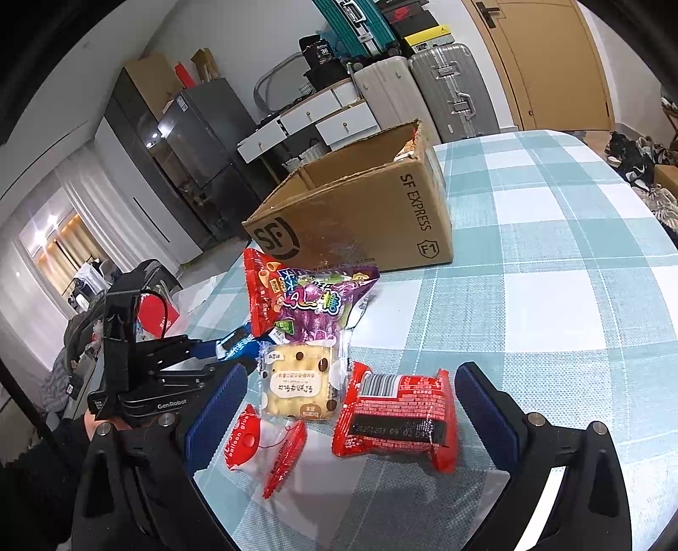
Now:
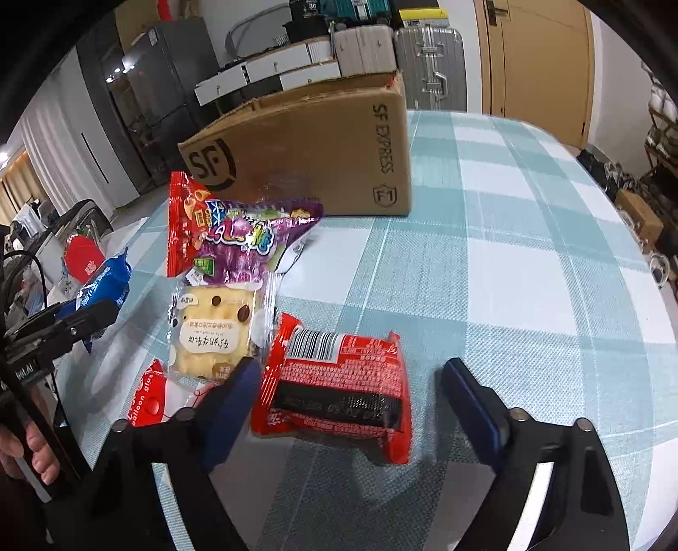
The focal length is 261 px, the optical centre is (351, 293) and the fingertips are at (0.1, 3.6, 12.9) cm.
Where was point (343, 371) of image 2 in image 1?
[400, 403]
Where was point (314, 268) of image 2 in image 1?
[378, 321]
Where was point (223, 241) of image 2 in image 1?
[299, 307]
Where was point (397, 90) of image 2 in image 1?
[418, 155]
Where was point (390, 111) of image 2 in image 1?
[416, 178]
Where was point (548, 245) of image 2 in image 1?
[579, 263]
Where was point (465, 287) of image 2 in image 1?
[504, 321]
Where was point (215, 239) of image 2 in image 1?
[291, 305]
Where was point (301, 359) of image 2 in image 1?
[370, 396]
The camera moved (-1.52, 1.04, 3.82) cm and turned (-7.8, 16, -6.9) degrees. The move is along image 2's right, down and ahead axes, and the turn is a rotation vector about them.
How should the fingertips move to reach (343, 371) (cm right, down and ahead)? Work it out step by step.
In image 1: (400, 403)
Lens distortion: too large to triangulate
Depth by eye ~ 11.3 cm
Right of the camera = (x - centre x) * depth / focal length = (343 - 351) * 11.3 / 261 = -0.3 cm
Down from the camera = (y - centre y) * depth / focal length = (371 - 293) * 11.3 / 261 = 3.4 cm
From the fingertips = (right, down, depth) - fingertips = (-0.3, 3.4, 11.3) - (0.1, 3.6, 12.9) = (-0.4, -0.2, -1.6) cm
Between the fingers? yes
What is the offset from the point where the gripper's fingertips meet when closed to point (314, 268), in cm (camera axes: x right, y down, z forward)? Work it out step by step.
In image 1: (378, 321)
Lens distortion: small
With the camera's turn undone = (378, 321) rotated by (7.8, -16, 6.9) degrees = (303, 284)
Shift in y = 284 - 268 = 16 px
Pixels from centre = 284 - 293 = -9 px
Depth = (focal length * move down - pixels from centre * move ahead) / shift = (261 * 1.04 - (-9) * 3.82) / 16 = (271.44 - (-34.38)) / 16 = 305.82 / 16 = 19.1 cm
Right of the camera = (x - centre x) * depth / focal length = (314 - 351) * 19.1 / 261 = -2.7 cm
Down from the camera = (y - centre y) * depth / focal length = (268 - 293) * 19.1 / 261 = -1.8 cm
From the fingertips = (right, down, depth) - fingertips = (-2.7, -1.8, 19.1) - (0.1, 3.6, 12.9) = (-2.8, -5.4, 6.2) cm
Between the fingers? no
